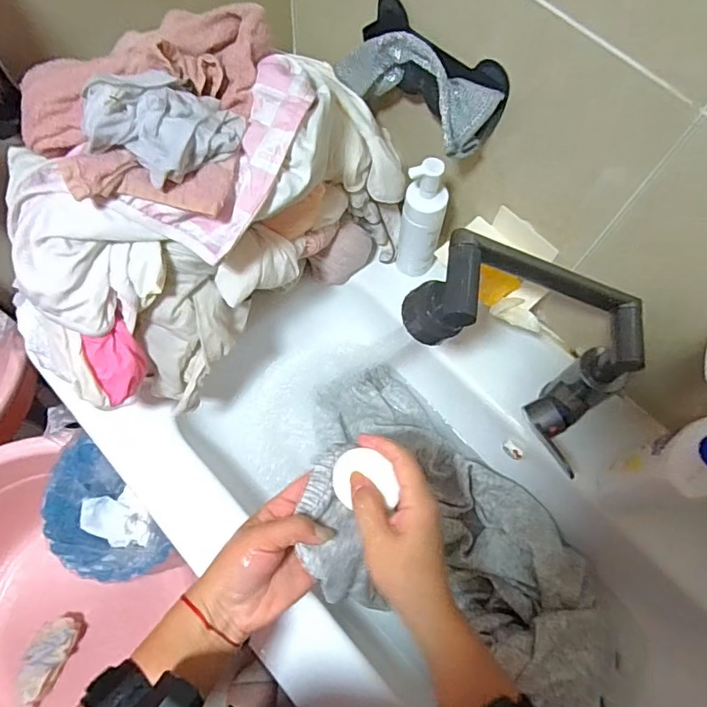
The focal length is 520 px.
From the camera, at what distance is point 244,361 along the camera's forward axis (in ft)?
2.179

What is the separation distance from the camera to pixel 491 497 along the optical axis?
0.610 m

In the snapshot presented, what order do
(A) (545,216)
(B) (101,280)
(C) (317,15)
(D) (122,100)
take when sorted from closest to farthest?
1. (D) (122,100)
2. (B) (101,280)
3. (A) (545,216)
4. (C) (317,15)

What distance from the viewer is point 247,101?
1.433 ft

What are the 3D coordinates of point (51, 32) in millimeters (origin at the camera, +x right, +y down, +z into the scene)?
(-274, -291, 467)

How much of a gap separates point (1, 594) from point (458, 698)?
0.785m

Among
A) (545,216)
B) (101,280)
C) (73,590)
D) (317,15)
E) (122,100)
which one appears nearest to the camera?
(122,100)

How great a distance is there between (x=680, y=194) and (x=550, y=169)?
120 mm

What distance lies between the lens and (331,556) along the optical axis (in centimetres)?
42.3

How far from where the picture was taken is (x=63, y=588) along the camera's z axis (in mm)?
854

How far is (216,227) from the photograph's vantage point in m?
0.432

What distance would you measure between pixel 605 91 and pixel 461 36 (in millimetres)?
143

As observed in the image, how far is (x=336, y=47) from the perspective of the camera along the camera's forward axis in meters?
0.593

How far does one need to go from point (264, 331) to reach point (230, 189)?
0.897 ft

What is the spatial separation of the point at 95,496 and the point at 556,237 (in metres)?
0.628

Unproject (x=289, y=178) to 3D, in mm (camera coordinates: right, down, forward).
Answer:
(-54, -146, 432)

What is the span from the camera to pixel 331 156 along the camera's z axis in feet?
1.729

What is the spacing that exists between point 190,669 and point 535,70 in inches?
21.47

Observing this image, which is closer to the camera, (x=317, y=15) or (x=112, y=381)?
(x=112, y=381)

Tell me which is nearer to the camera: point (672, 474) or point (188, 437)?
point (672, 474)

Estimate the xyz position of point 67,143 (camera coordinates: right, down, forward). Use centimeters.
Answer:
(-24.2, -17.7, 43.6)

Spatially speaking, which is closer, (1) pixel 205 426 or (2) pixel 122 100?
(2) pixel 122 100

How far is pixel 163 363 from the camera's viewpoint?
0.512m
